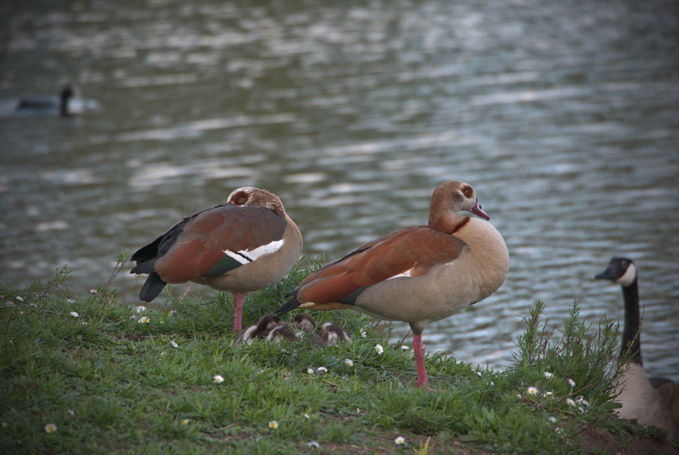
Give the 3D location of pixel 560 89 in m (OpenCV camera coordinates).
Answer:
(5.50, -3.43, 37.72)

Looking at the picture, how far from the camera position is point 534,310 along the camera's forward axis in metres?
11.4

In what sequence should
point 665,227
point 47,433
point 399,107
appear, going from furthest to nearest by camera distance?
point 399,107 → point 665,227 → point 47,433

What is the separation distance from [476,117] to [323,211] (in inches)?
375

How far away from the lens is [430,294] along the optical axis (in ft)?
34.3

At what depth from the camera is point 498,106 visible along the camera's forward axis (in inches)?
1420

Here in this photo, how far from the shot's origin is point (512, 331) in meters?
18.0

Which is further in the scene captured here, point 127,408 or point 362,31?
point 362,31

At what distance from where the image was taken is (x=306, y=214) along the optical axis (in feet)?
86.4

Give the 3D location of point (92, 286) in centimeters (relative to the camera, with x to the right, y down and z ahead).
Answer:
(-356, 85, 2180)

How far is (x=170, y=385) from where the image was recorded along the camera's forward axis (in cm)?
1012

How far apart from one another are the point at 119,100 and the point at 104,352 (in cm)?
2991

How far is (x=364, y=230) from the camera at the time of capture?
79.8ft

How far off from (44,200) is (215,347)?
61.1 feet

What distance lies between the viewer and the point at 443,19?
5209cm

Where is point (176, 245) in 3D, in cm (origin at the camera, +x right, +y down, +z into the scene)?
(-123, 13, 1141)

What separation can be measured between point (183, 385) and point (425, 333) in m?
8.56

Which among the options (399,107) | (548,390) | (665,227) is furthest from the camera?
(399,107)

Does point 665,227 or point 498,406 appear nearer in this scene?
point 498,406

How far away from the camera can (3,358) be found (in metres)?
9.96

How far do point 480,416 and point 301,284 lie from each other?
199 cm

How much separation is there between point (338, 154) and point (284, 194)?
3.96m
